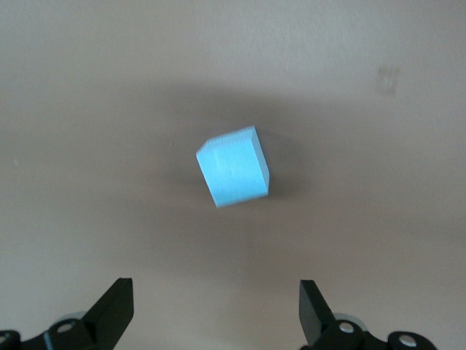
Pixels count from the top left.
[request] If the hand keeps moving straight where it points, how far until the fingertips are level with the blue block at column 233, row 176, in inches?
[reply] approx. 5.1 in
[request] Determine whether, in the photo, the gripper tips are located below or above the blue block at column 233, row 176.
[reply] below
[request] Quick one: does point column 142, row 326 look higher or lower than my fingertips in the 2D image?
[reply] lower
